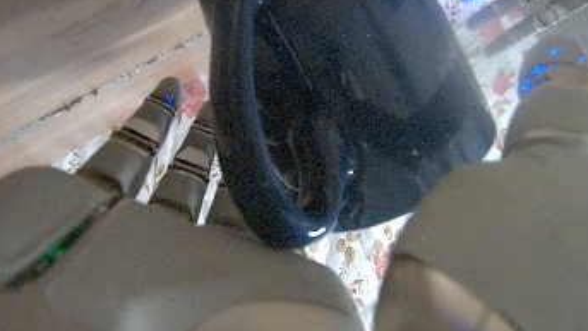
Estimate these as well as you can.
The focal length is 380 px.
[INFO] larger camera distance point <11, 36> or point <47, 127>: point <47, 127>
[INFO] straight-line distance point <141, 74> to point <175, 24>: 7.8 cm
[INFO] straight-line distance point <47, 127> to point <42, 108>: 5.2 cm
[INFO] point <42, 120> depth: 21.0 cm
